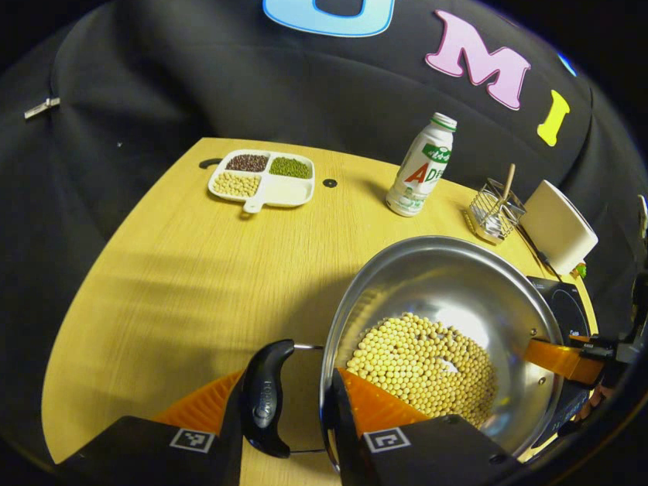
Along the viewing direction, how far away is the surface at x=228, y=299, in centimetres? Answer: Approx. 22.0 centimetres
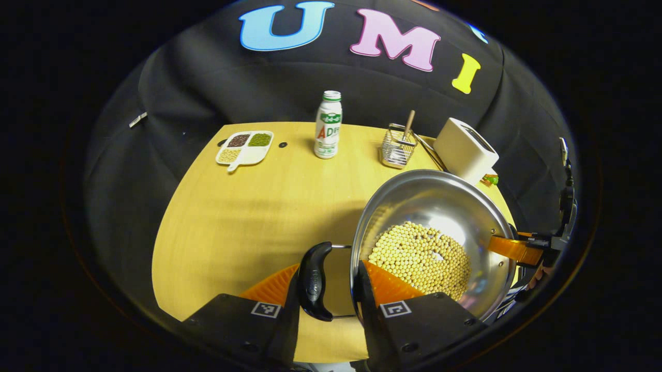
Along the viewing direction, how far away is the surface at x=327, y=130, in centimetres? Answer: Approx. 36.1 centimetres
